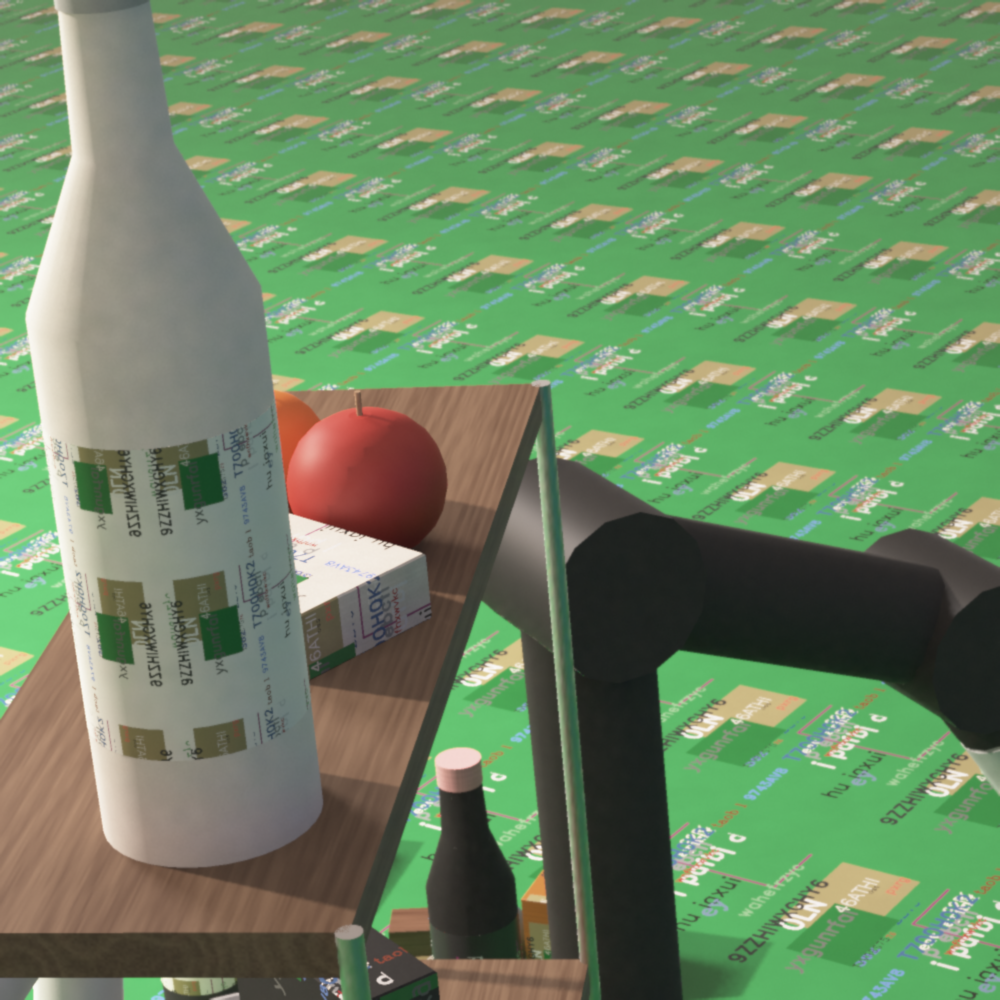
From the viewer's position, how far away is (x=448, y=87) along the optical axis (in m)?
4.495

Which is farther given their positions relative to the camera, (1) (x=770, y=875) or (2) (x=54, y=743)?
(1) (x=770, y=875)

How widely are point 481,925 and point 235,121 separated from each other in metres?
2.613

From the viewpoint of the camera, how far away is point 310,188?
13.298 feet

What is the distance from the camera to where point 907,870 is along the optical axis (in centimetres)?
223.1

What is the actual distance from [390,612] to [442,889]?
2.780 feet

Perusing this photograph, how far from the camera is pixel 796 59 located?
447.6 centimetres

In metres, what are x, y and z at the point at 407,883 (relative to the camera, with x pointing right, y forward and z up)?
(-0.070, 2.276, -0.292)

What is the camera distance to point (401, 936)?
7.116ft

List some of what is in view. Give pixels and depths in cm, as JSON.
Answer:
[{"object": "bottle", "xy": [469, 871], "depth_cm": 196.1}]

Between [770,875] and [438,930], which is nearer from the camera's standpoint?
[438,930]

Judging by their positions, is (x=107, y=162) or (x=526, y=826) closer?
(x=107, y=162)

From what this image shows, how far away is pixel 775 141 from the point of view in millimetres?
4076

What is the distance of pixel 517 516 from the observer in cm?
162.4

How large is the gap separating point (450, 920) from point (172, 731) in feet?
3.330

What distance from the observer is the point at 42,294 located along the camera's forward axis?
944 millimetres

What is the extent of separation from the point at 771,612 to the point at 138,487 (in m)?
0.791

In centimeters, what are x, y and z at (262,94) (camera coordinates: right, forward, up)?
(-36.1, 455.0, 61.6)
